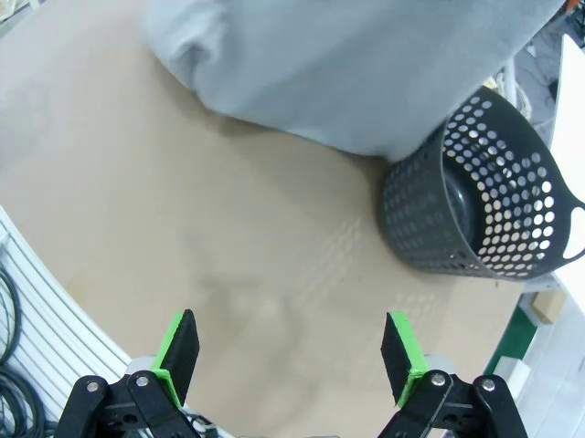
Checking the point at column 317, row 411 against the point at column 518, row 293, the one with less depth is the point at column 317, row 411.
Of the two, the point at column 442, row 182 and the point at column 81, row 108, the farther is the point at column 81, row 108.
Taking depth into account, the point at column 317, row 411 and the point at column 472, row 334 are twenty-nine centimetres apart.
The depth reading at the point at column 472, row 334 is forty-nine centimetres.
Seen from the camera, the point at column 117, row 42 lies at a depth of forty-seven centimetres.
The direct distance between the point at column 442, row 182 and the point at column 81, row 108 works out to fifty-three centimetres.
